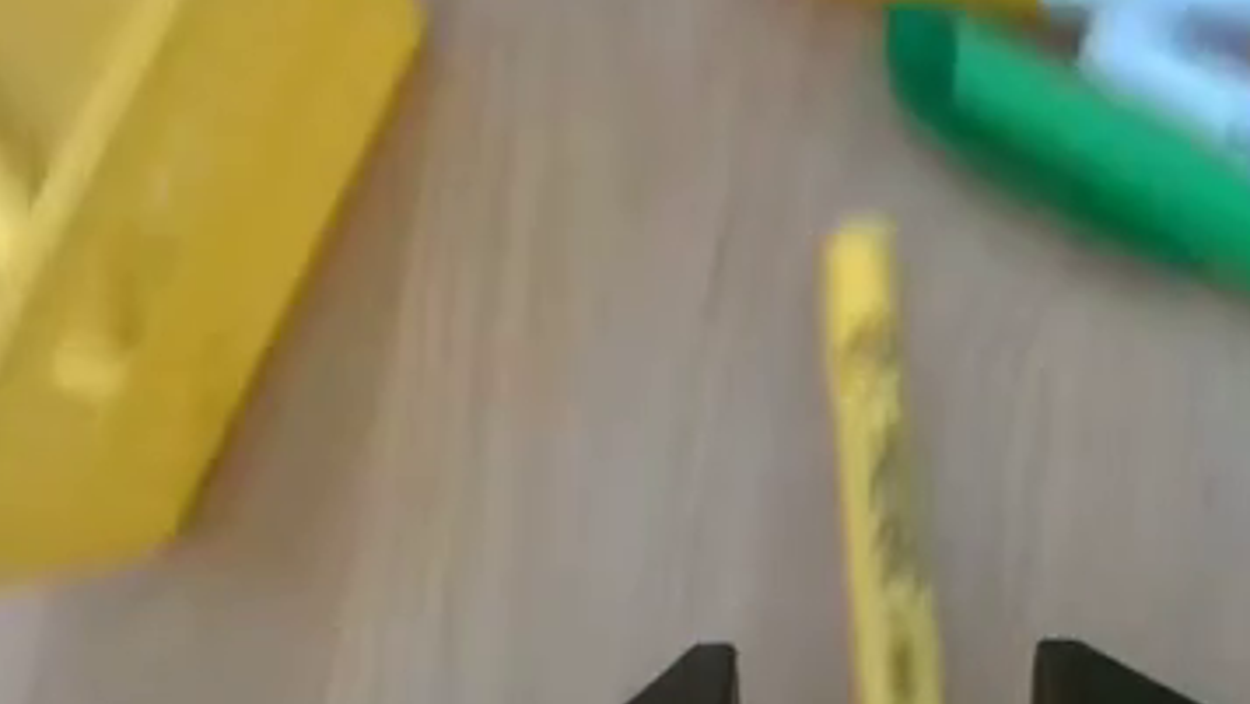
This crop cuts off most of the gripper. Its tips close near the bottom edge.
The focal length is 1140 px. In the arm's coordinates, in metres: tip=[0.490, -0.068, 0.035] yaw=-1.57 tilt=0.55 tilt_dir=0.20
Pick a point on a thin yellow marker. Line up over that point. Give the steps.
Thin yellow marker: at (870, 509)
Spot straight below the gripper: (879, 687)
Gap right in the image ≈ -0.001 m
Gap up in the image ≈ 0.022 m
Image right, in the arm's axes = (cos(yaw), sin(yaw)) = (cos(-1.57), sin(-1.57)) = (0.001, -1.000)
Image up, in the arm's axes = (-sin(yaw), cos(yaw)) = (1.000, 0.001)
Move = gap right × image right + gap up × image up = -0.001 × (0.001, -1.000) + 0.022 × (1.000, 0.001) = (0.022, 0.001) m
New position = tip + move = (0.490, -0.068) + (0.022, 0.001) = (0.512, -0.067) m
Length of the move = √(0.022² + 0.001²) = 0.022 m
Already lined up (within 0.02 m)? 0.022 ≥ 0.02, so no
